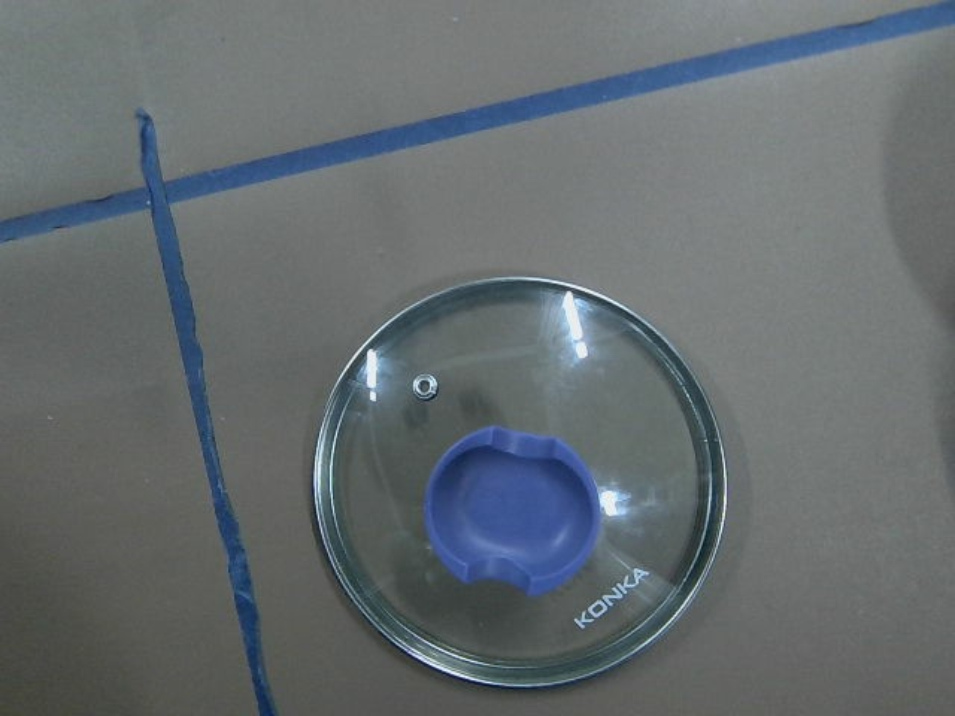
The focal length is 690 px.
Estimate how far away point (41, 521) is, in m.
0.315
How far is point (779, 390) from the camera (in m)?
0.292
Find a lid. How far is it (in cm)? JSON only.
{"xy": [523, 481], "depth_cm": 25.4}
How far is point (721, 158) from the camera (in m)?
0.291
